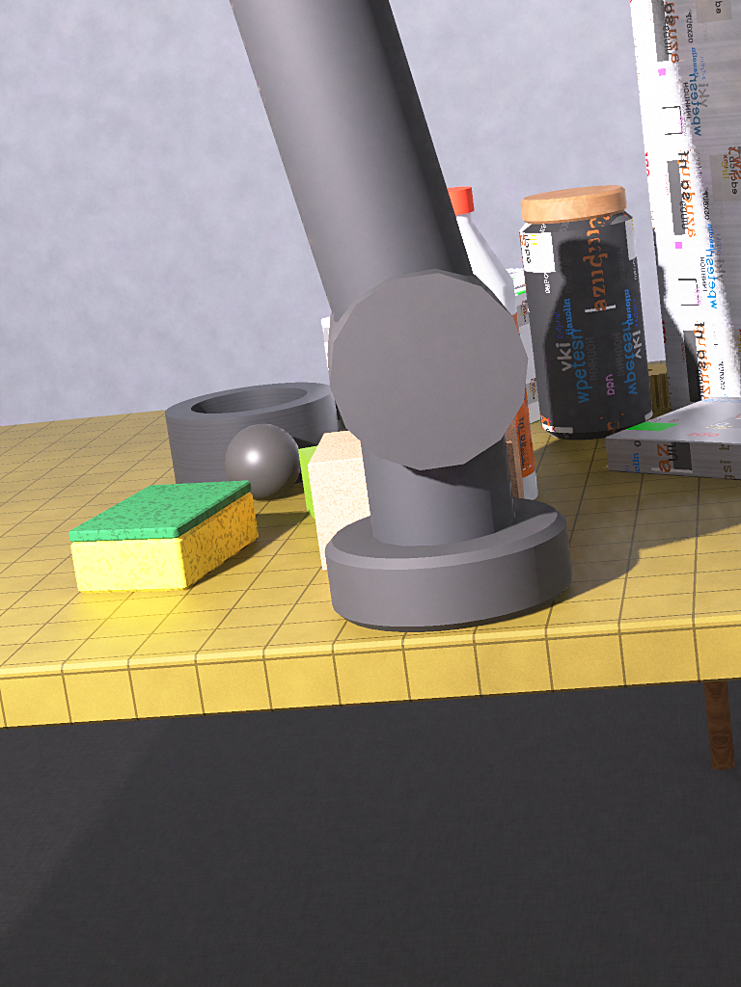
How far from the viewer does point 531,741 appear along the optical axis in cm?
257.6

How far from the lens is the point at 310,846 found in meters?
2.33

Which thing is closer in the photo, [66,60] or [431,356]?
[431,356]

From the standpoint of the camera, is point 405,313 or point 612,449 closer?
point 405,313

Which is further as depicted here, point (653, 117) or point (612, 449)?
point (653, 117)

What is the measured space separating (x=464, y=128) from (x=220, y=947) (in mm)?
2213

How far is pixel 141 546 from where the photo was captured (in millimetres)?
1015

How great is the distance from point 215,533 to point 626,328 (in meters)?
0.33

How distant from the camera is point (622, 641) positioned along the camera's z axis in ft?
2.84

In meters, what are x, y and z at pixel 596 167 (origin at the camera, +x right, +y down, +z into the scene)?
(0.446, -0.643, 3.870)

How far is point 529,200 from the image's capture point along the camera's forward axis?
1.23 metres

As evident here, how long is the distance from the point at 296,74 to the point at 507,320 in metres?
0.14

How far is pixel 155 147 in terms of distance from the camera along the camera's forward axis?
4.09 m

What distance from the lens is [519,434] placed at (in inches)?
43.03

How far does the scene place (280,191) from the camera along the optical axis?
159.18 inches

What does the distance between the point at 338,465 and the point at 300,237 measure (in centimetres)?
310.1

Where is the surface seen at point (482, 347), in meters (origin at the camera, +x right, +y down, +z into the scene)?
(0.050, -0.064, 0.866)
